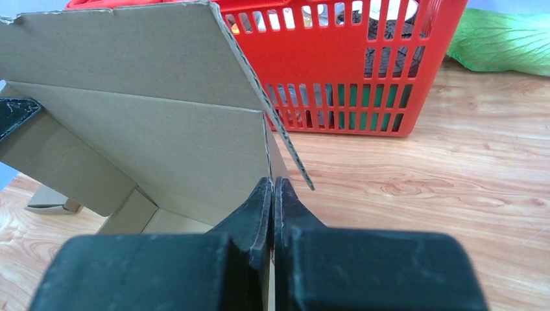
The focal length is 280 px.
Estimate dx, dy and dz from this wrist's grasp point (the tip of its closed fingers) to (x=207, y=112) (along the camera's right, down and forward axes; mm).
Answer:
(-30, -41, 8)

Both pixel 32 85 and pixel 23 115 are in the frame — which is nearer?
pixel 32 85

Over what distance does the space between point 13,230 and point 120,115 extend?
43.9 cm

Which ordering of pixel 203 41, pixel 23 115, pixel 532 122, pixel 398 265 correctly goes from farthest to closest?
pixel 532 122 → pixel 23 115 → pixel 203 41 → pixel 398 265

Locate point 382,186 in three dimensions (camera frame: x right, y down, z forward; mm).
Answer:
(142, 42, 356)

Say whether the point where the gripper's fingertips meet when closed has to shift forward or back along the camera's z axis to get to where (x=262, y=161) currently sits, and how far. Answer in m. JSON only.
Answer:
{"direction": "forward", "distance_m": 0.028}

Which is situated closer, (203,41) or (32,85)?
(203,41)

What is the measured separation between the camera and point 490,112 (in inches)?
15.13

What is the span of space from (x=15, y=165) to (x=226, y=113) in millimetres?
233

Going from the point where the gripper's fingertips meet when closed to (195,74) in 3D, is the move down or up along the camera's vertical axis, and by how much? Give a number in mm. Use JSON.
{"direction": "up", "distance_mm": 56}

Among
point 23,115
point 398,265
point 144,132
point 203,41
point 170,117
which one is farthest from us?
point 23,115

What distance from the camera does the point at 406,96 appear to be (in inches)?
12.74

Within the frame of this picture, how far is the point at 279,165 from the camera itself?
178mm

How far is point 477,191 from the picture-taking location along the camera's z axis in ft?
1.063

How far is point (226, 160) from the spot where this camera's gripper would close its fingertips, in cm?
5.7

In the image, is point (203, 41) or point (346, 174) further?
point (346, 174)

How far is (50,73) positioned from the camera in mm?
191

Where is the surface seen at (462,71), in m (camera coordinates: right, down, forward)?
(0.306, -0.133, 0.444)

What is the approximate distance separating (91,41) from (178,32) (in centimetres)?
6.2

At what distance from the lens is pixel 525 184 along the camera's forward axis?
315 millimetres

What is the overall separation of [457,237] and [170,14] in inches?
13.37

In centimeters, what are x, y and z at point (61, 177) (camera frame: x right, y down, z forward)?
(-21.6, 2.4, 28.3)

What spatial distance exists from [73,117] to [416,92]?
0.347m

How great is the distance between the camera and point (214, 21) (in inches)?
4.07

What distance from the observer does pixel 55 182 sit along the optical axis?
27.9 centimetres

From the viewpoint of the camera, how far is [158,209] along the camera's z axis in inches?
16.27

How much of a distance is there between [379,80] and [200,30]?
0.250 m
